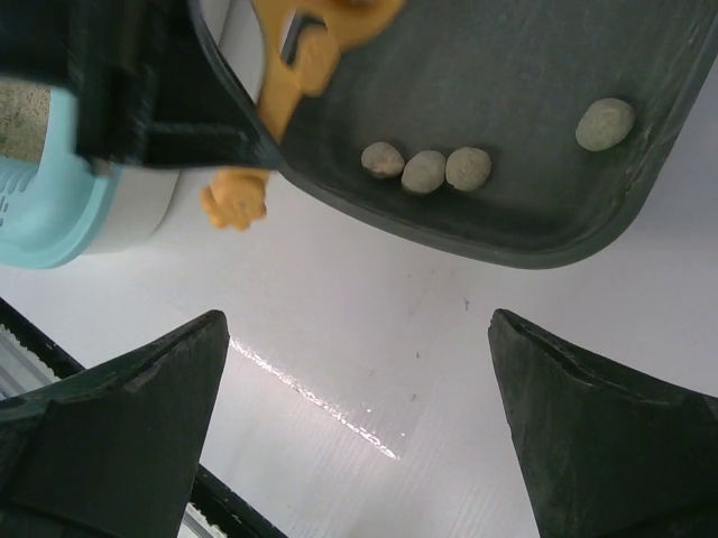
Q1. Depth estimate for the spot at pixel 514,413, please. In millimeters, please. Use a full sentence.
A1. The estimated depth of the spot at pixel 514,413 from the camera is 126mm.

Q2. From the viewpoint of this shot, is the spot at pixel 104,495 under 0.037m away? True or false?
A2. false

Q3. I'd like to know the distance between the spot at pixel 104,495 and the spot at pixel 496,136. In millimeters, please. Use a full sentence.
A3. Between the spot at pixel 104,495 and the spot at pixel 496,136, the distance is 310mm.

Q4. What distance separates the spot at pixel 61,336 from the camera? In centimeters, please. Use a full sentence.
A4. In this image, the depth of the spot at pixel 61,336 is roughly 46.3cm.

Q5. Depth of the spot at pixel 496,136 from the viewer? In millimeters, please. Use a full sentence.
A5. The spot at pixel 496,136 sits 316mm from the camera.

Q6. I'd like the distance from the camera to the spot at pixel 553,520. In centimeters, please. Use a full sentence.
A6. Relative to the camera, the spot at pixel 553,520 sits at a depth of 10.1cm.

